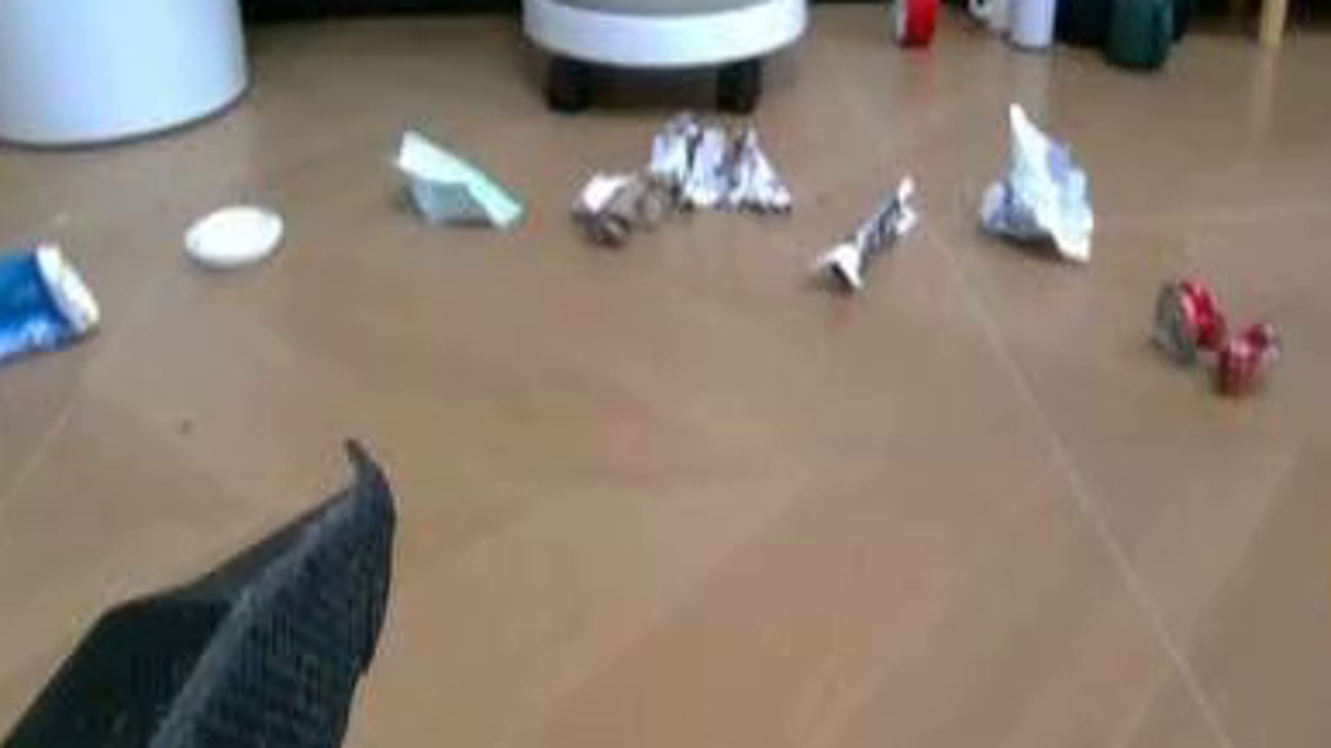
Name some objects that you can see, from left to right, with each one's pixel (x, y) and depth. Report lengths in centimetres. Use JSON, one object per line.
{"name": "white round lid", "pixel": [229, 236], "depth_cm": 114.2}
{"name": "crumpled white paper", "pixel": [443, 187], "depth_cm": 121.0}
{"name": "crumpled white paper", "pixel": [1043, 198], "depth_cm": 115.4}

